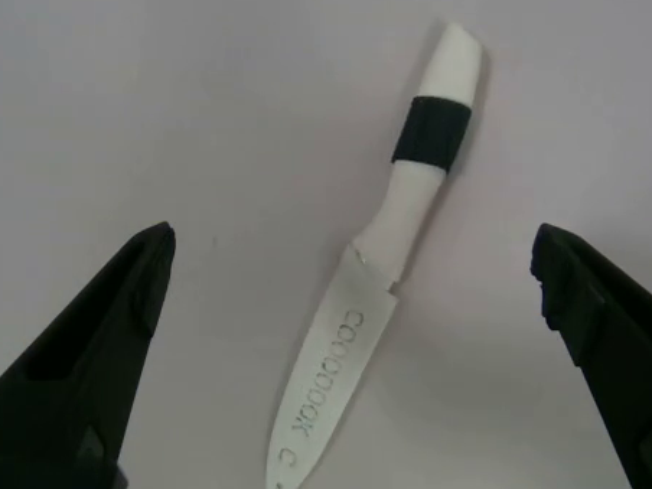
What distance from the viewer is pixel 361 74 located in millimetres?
197

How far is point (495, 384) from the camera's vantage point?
0.185 meters

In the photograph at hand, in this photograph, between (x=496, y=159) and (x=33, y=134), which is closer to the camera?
(x=496, y=159)

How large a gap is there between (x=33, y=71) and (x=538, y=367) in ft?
0.870

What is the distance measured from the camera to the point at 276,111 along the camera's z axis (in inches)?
8.07

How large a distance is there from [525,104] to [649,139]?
4.6 cm

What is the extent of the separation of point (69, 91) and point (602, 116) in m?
0.234

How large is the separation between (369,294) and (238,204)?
0.070 meters

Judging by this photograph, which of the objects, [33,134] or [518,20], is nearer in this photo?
[518,20]

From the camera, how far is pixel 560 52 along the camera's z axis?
18.2 centimetres

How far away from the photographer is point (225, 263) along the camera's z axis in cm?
20.9

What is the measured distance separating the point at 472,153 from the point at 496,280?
5.1 centimetres

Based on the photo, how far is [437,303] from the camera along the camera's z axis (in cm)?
19.0

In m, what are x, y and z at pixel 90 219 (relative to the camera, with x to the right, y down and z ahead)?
(-0.112, -0.012, 0.223)

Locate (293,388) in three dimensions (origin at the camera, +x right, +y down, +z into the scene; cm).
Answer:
(-1.4, 6.2, 20.1)

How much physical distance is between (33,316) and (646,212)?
0.898 ft

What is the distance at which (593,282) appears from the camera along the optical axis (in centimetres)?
9.8

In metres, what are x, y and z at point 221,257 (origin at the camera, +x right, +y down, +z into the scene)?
(-0.047, 0.006, 0.210)

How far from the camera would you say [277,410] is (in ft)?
0.668

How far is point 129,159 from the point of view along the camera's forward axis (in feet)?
0.720
